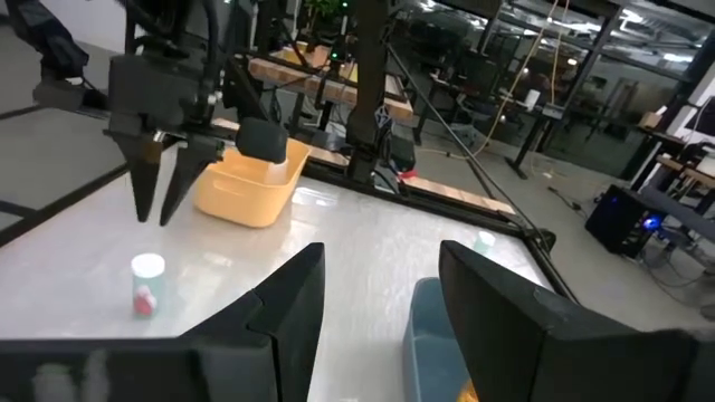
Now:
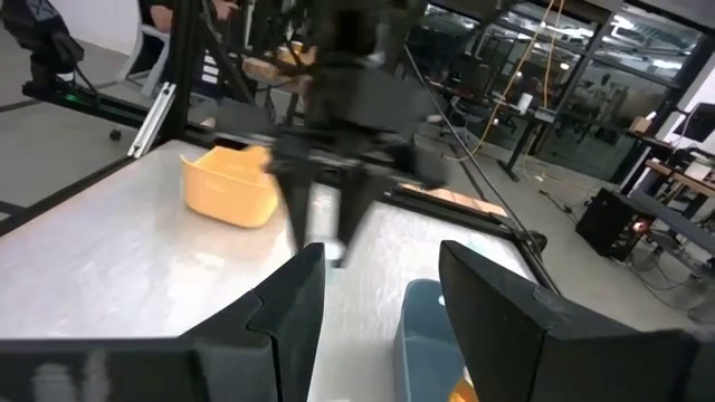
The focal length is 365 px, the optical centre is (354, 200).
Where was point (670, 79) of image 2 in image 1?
[681, 73]
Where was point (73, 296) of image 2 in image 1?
[84, 297]
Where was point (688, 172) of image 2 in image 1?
[700, 167]
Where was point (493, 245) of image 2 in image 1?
[501, 243]
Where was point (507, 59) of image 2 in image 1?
[513, 56]
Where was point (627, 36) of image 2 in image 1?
[636, 30]
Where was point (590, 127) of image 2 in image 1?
[599, 123]
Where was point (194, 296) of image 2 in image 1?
[204, 296]
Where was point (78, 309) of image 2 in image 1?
[90, 310]
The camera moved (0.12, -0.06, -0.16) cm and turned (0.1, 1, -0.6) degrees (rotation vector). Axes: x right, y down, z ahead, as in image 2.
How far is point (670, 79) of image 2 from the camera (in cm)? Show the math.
Match in image 1: (681, 73)
Lens distortion: small
With the camera's turn undone = (681, 73) rotated by (-0.1, -1, 0.6) degrees = (671, 79)
Parallax in x = 671 − 670 = 1 px, too small to triangulate
Depth ≈ 416.5 cm
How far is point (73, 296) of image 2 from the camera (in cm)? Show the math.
Match in image 1: (84, 297)
Lens distortion: small
With the camera's turn undone = (84, 297) rotated by (-0.1, -1, 0.6) degrees = (73, 296)
Parallax in x = 73 − 73 = 0 px, too small to triangulate
Depth ≈ 34.1 cm
